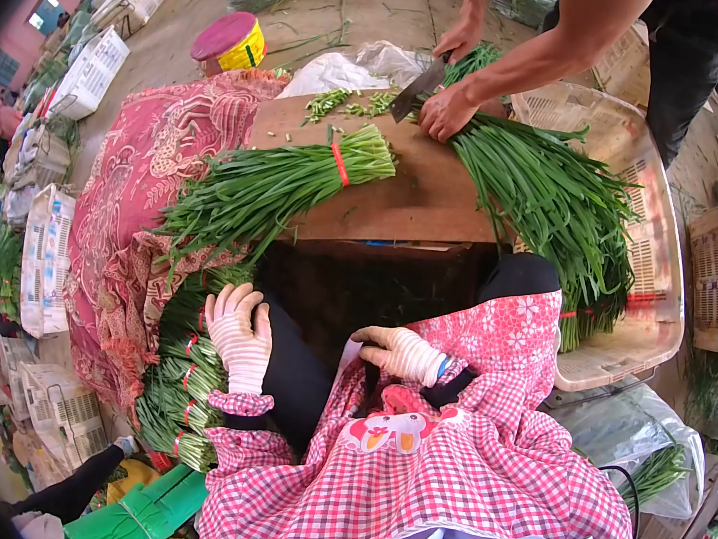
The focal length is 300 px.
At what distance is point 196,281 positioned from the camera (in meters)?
0.72

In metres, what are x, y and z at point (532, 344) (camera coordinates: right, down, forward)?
(0.249, 0.110, 0.364)

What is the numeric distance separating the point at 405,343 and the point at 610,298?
2.382 ft

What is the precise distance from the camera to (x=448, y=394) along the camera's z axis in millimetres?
375

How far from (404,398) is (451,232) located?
1.055 ft

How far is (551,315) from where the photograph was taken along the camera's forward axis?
36.1cm

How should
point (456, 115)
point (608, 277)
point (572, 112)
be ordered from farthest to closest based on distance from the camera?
point (608, 277)
point (572, 112)
point (456, 115)

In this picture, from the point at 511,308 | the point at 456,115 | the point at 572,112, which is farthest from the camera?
the point at 572,112

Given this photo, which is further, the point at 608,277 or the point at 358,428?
the point at 608,277

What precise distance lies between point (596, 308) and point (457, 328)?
0.54 meters

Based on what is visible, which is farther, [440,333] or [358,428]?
[440,333]

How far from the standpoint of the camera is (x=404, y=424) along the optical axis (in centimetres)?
31.7

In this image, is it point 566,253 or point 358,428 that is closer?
point 358,428

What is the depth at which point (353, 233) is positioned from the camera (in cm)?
57.1

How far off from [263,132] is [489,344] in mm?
660

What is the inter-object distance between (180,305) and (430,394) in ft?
2.32

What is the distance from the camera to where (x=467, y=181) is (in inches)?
21.56

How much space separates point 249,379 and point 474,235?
473 millimetres

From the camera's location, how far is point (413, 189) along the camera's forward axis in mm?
564

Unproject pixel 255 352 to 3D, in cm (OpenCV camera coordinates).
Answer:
(-14.7, 11.6, 38.6)

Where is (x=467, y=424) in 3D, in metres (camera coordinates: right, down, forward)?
(0.122, 0.180, 0.289)

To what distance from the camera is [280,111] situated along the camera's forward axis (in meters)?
0.63

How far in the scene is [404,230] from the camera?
0.56 meters
